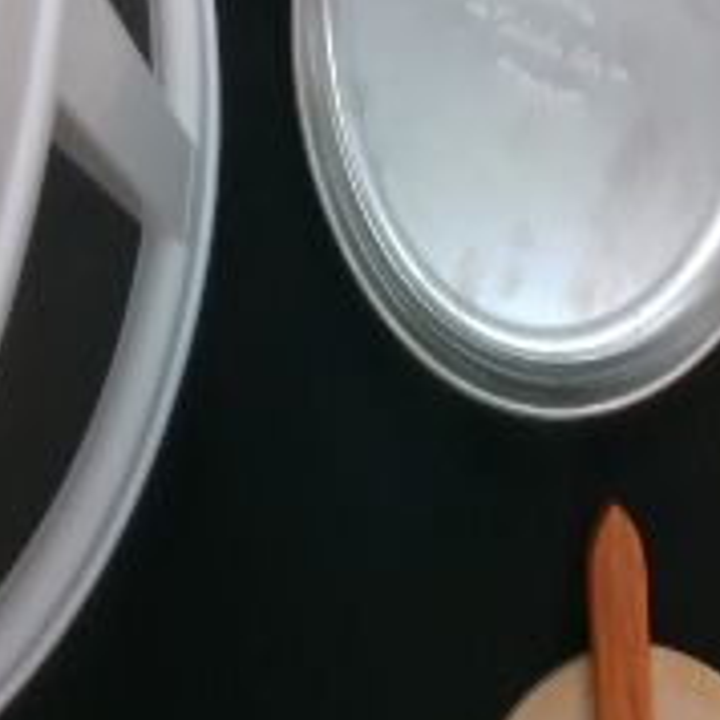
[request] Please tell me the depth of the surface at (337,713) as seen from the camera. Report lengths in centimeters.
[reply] 31.6 cm
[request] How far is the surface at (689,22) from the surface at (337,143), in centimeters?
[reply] 11.7 cm
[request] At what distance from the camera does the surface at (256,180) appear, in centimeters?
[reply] 32.4 cm
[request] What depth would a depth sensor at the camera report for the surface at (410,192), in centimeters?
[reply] 32.2 cm
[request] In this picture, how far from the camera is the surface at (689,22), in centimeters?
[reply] 32.3 cm
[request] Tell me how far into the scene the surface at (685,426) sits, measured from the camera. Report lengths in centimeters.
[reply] 31.9 cm
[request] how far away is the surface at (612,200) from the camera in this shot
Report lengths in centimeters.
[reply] 32.1 cm
